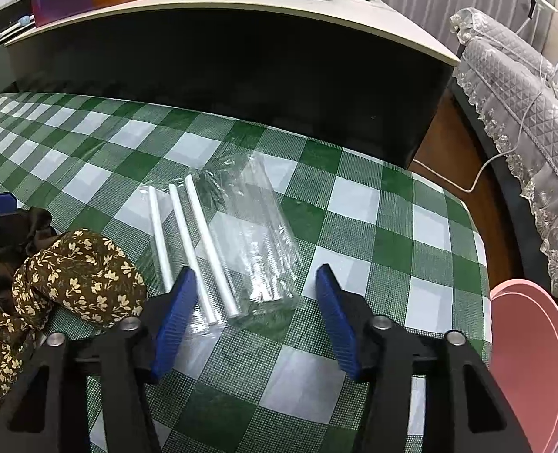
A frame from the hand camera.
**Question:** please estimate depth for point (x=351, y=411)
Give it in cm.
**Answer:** 9.7

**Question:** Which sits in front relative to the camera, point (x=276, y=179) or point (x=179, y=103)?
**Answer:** point (x=276, y=179)

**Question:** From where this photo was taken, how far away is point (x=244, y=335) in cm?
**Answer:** 11.4

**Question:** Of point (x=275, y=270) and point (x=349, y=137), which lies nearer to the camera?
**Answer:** point (x=275, y=270)

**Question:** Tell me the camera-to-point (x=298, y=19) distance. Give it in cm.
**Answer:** 13.1

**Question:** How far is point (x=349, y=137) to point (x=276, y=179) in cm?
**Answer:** 7.0

